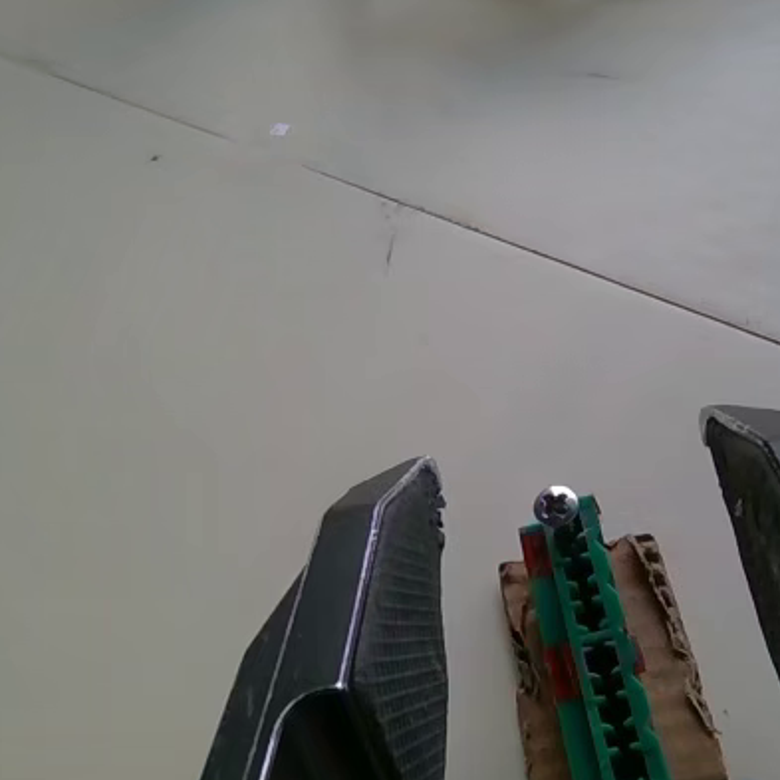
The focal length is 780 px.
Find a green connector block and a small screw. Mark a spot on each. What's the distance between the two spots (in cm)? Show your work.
Green connector block: pixel (618, 763), depth ≈ 10.2 cm
Small screw: pixel (556, 509), depth ≈ 11.3 cm
Offset across the image ≈ 3.3 cm
Depth offset = 11.3 − 10.2 = 1.1 cm
Straight-line distance = √(offset across the image² + depth offset²) = √(3.3² + 1.1²) = 3.5 cm
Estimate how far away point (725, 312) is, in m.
0.157
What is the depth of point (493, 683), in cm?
12.4
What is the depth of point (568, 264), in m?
0.170
